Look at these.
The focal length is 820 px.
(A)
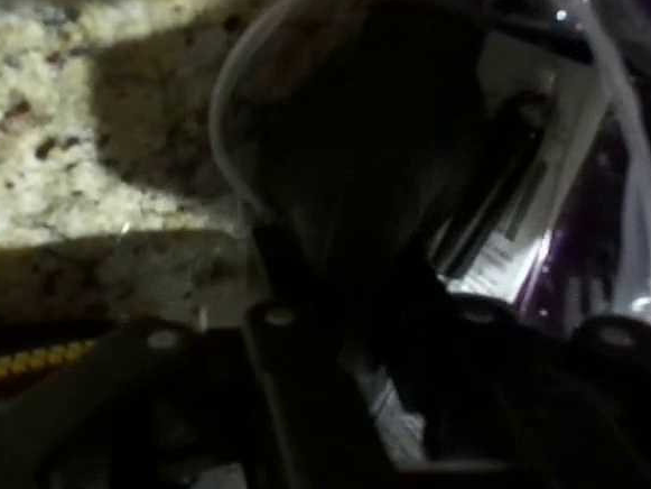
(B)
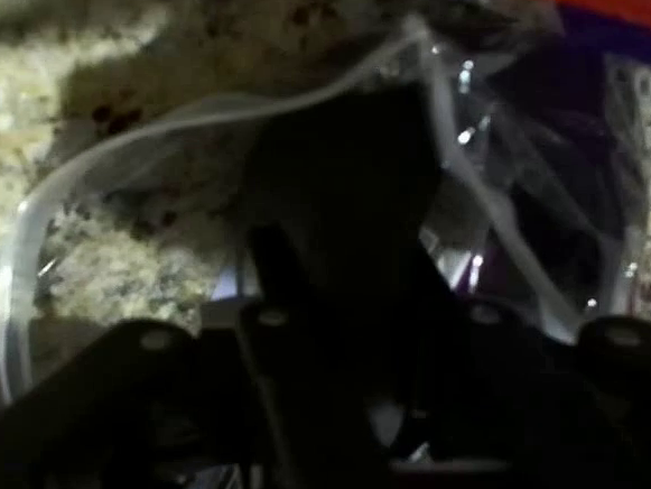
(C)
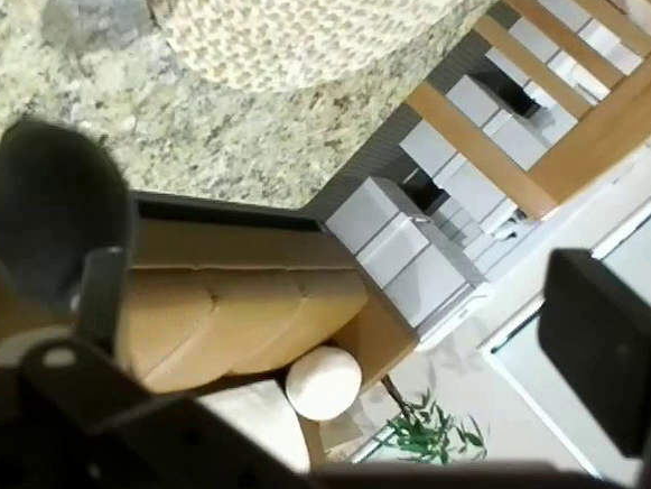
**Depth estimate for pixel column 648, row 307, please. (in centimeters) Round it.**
Approx. 14 centimeters.

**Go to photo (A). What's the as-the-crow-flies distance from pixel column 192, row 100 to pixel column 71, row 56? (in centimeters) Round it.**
Approx. 3 centimeters.

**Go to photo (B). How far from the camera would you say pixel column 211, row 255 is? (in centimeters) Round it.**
Approx. 19 centimeters.

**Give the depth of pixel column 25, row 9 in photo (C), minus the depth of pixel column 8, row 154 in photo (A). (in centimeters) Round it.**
19 centimeters.

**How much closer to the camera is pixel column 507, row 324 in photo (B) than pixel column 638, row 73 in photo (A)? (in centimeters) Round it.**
5 centimeters.

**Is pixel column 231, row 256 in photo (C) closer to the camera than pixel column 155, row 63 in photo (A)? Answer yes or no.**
No.

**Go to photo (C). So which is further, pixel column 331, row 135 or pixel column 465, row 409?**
Pixel column 465, row 409.

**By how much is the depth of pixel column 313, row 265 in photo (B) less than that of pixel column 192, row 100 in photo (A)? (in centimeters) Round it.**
3 centimeters.

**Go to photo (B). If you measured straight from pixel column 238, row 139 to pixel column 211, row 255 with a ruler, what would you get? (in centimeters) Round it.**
Approx. 3 centimeters.

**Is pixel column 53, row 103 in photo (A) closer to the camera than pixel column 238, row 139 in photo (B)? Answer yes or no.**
Yes.

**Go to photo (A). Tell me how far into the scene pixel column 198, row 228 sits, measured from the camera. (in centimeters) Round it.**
Approx. 19 centimeters.

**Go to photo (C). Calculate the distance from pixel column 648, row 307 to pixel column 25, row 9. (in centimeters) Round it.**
Approx. 29 centimeters.

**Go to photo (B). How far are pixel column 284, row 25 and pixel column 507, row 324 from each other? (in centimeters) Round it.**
Approx. 8 centimeters.

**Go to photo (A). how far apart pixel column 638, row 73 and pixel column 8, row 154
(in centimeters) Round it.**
Approx. 13 centimeters.

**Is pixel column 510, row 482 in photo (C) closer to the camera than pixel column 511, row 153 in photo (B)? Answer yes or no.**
Yes.

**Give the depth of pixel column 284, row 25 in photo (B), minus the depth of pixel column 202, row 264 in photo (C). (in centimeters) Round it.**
-208 centimeters.

